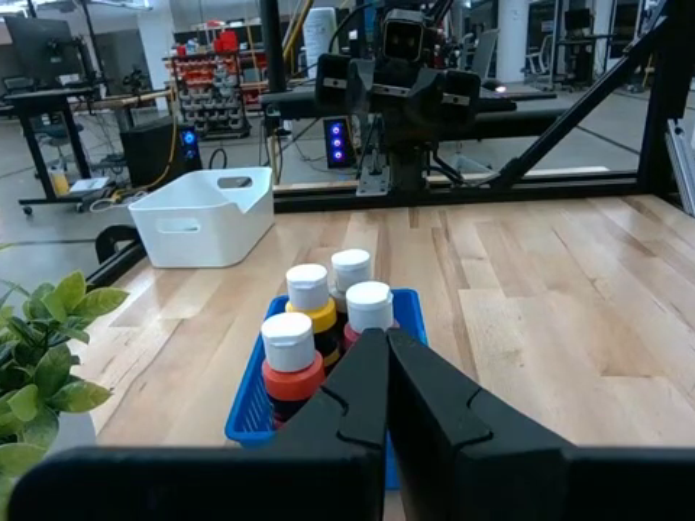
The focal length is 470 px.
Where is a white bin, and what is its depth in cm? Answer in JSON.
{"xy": [201, 222], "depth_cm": 55.5}
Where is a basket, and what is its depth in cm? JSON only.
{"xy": [249, 429], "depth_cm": 27.3}
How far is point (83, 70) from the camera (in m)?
3.97
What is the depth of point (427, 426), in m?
0.07
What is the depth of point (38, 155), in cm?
414.2
